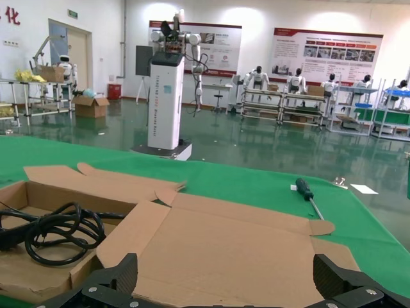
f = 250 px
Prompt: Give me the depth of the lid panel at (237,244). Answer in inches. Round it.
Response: That's 16 in.

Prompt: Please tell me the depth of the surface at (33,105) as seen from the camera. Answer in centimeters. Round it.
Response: 466 cm.

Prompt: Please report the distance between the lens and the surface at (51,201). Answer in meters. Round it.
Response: I'd estimate 0.48 m.

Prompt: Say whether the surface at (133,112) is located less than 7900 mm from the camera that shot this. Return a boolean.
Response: True

